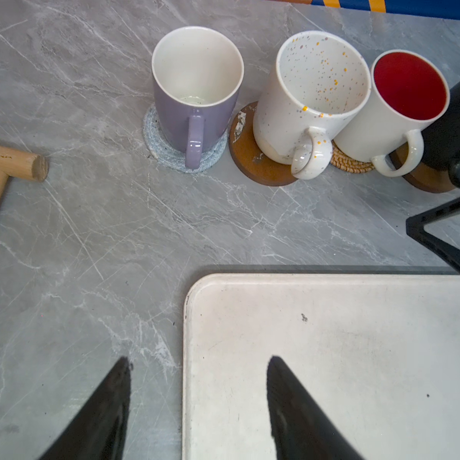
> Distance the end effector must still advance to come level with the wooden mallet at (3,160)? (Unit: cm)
21 cm.
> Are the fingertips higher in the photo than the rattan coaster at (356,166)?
No.
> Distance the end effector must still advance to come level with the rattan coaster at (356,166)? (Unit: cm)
26 cm.
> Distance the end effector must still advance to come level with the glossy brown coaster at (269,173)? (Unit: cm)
24 cm.
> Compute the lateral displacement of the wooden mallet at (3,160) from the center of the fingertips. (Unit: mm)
Best guess: 206 mm to the left.
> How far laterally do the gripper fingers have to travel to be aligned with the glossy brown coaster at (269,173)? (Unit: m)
Maybe 0.08 m to the right.
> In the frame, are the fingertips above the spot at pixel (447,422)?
Yes.
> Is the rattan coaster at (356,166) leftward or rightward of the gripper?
The answer is right.
